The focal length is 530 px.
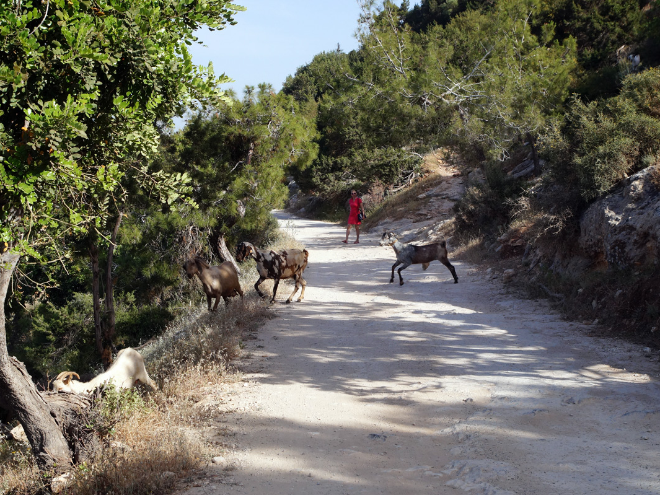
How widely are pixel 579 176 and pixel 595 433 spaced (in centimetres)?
673

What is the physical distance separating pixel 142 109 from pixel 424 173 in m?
26.7

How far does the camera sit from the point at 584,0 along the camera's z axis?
26.0m

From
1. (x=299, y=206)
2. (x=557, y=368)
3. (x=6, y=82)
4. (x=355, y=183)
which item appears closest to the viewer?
(x=6, y=82)

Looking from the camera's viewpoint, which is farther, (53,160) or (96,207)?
(96,207)

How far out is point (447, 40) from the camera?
25.5m

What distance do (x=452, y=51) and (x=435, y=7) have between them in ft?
65.0

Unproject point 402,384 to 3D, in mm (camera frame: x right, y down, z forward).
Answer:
(918, 1736, 6700)

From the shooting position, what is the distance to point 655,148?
10.0 metres

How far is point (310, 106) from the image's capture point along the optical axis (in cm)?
3692

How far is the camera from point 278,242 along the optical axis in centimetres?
1843

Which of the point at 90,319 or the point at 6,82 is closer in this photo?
the point at 6,82

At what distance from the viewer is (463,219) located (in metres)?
17.5

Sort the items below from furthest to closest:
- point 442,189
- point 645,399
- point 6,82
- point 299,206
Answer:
1. point 299,206
2. point 442,189
3. point 645,399
4. point 6,82

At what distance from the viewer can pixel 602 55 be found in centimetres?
2225

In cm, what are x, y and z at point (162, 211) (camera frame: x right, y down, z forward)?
(-437, -94, 1367)

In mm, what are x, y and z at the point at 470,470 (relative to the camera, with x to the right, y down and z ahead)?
(1182, 1875, 4449)

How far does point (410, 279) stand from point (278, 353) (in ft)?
20.8

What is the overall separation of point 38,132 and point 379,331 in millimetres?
6625

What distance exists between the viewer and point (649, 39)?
736 inches

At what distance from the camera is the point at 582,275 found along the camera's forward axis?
9896mm

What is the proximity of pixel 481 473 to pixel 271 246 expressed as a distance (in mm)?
13963

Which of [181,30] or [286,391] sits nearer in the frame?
[181,30]
